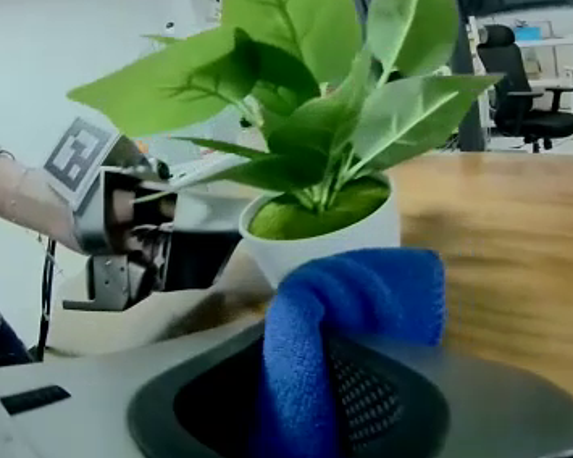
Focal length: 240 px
the blue cloth at pixel (x=342, y=299) → point (x=493, y=197) length: 23 cm
less depth (point (x=388, y=283) vs point (x=142, y=265)): Point (x=388, y=283)
point (x=299, y=415) vs point (x=323, y=326) closest: Point (x=299, y=415)
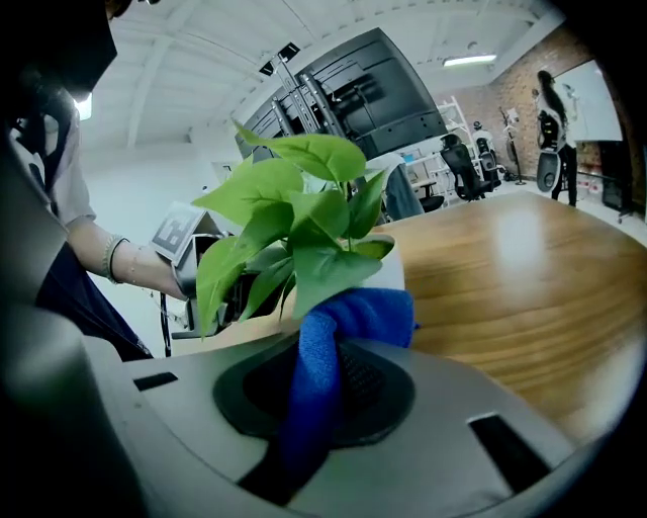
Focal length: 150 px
point (x=305, y=386) → point (x=328, y=322) length: 4 cm
less depth (point (x=314, y=319) vs point (x=305, y=386)): Point (x=305, y=386)
point (x=328, y=322) vs point (x=263, y=351) closest: Point (x=263, y=351)
